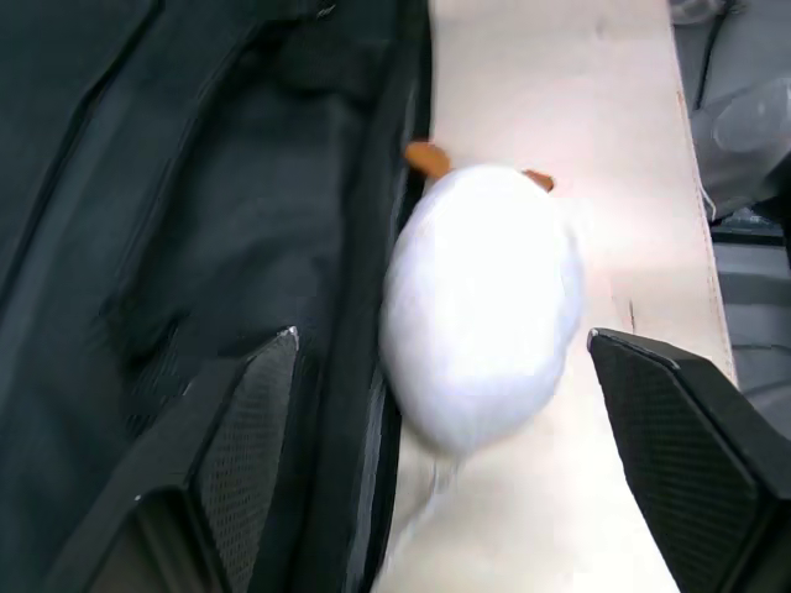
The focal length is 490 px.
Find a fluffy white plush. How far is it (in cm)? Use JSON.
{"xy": [482, 308], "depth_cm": 13.4}
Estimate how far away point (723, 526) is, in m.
0.06
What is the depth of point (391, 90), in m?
0.19
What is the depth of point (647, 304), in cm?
18.2
